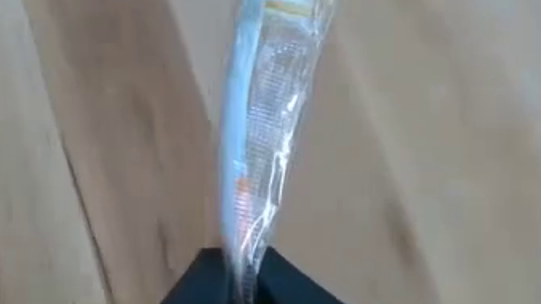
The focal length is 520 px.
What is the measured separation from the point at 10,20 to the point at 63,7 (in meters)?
0.02

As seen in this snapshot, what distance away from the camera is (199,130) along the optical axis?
147 mm

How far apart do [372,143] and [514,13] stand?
0.193 feet

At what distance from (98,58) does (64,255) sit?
5.9 centimetres

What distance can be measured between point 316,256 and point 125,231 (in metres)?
0.05

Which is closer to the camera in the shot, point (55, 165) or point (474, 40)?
point (55, 165)

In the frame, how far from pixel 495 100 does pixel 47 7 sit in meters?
0.14

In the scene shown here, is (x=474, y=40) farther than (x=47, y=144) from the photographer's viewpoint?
Yes

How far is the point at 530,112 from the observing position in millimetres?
159

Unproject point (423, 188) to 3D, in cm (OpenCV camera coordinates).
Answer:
(4.1, 1.0, 15.0)

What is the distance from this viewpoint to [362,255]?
0.14 metres

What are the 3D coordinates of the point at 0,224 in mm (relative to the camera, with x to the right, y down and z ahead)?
(-76, 20, 135)

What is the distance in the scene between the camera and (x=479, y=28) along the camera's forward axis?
0.537 feet

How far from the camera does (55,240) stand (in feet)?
0.45

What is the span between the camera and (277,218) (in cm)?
14.3

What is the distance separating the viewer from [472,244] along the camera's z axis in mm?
148

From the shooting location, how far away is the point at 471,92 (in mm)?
158

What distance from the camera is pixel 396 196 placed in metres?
0.15

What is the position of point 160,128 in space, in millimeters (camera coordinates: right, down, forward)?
(-32, -7, 146)

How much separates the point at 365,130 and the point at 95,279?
86 millimetres
